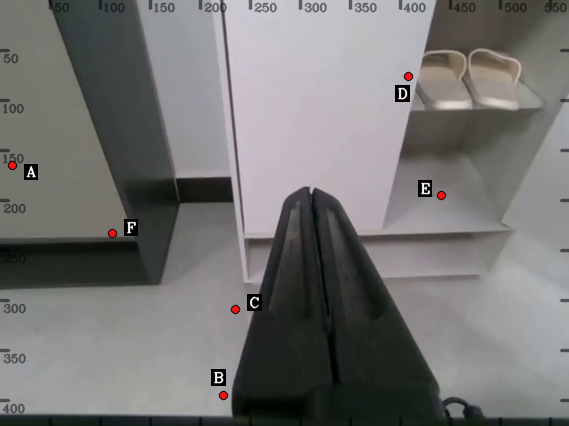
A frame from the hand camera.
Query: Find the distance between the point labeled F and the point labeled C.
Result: 25.6 centimeters.
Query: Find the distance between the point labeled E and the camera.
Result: 74.1 centimeters.
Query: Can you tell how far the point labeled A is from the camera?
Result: 55.0 centimeters.
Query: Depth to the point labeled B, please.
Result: 61.0 centimeters.
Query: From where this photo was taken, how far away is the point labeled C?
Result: 71.7 centimeters.
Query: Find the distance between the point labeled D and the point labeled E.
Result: 31.9 centimeters.
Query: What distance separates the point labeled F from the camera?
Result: 65.1 centimeters.
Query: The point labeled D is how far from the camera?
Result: 49.3 centimeters.
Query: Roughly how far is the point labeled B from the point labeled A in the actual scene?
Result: 47.1 centimeters.
